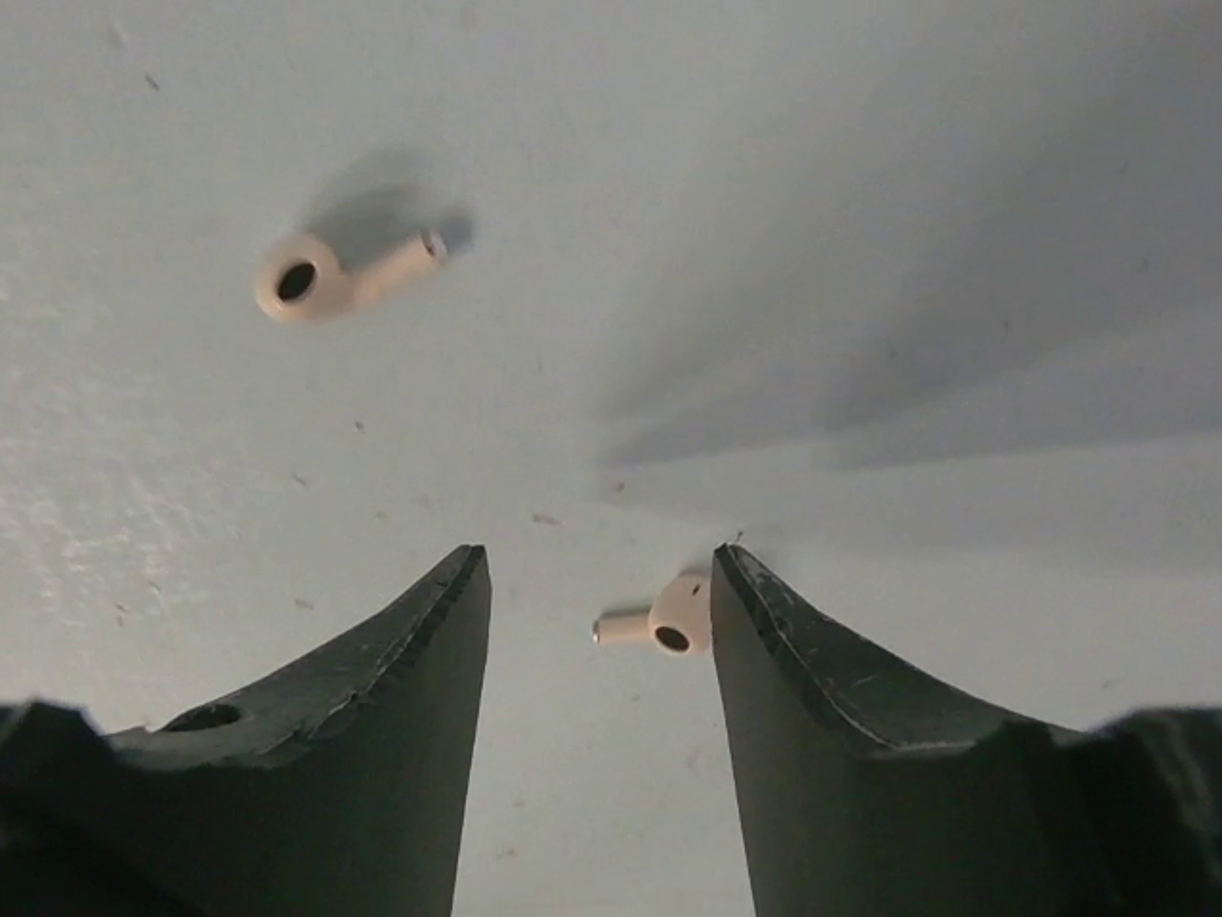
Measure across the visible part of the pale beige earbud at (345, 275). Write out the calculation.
Real span ≈ 2.7 cm
Endpoints: (256, 277), (424, 275)
Span in pixels = √((424 − 256)² + (277 − 275)²) = 168 px
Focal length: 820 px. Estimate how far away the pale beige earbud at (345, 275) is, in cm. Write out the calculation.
Distance from the camera = focal length × real span / span in pixels = 820 × 2.7 / 168 = 13.2 cm
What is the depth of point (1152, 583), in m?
0.179
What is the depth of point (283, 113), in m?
0.130
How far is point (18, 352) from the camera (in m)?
0.156
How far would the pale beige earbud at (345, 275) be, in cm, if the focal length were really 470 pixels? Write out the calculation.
Distance from the camera = focal length × real span / span in pixels = 470 × 2.7 / 168 = 7.6 cm
